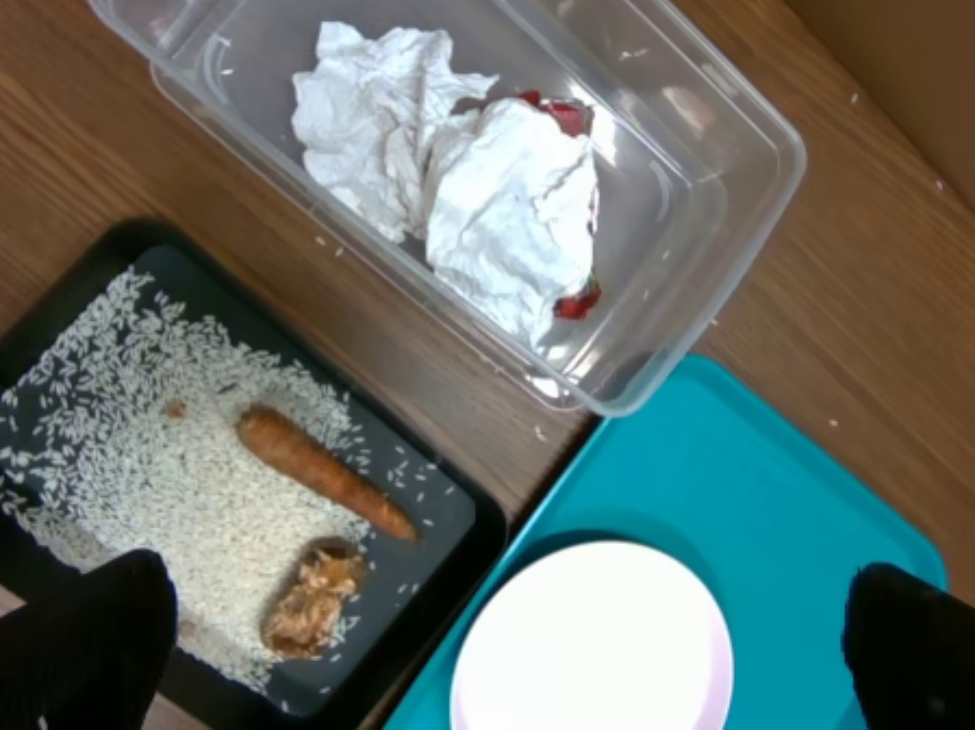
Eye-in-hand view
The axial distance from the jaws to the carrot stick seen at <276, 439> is 25.0cm.
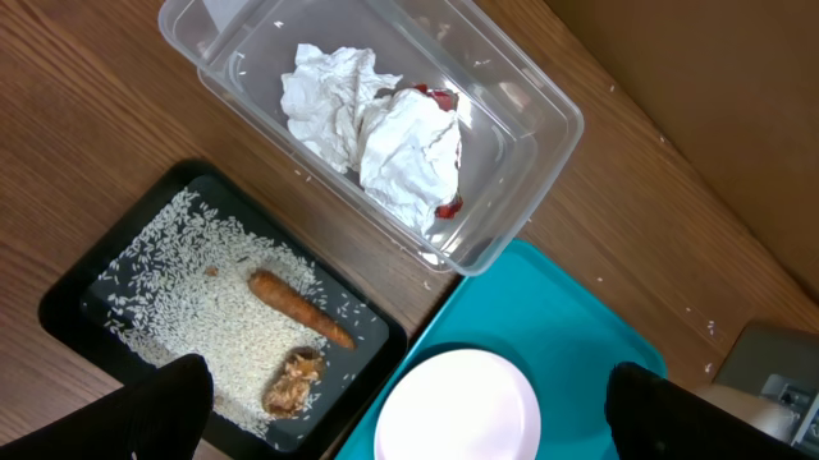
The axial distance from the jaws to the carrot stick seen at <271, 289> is 25.0cm.
